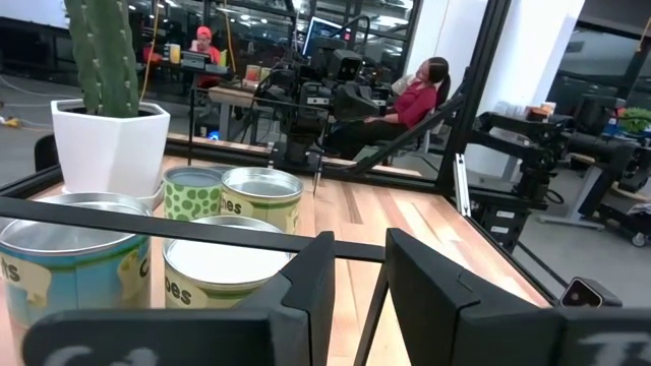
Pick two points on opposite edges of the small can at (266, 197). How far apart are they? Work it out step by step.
Physical span ≈ 6.1 cm
Edge pixels: (223, 187), (297, 205)
Apparent span = √((297 - 223)² + (205 - 187)²) = 76 px
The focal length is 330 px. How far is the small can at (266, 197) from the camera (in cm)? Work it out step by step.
Distance from the camera = focal length × physical span / apparent span = 330 × 6.1 / 76 = 26.5 cm
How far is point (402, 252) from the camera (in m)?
0.09
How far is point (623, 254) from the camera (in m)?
3.09
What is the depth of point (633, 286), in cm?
252.3
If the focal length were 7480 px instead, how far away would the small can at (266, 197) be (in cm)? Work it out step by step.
Distance from the camera = focal length × physical span / apparent span = 7480 × 6.1 / 76 = 600.4 cm
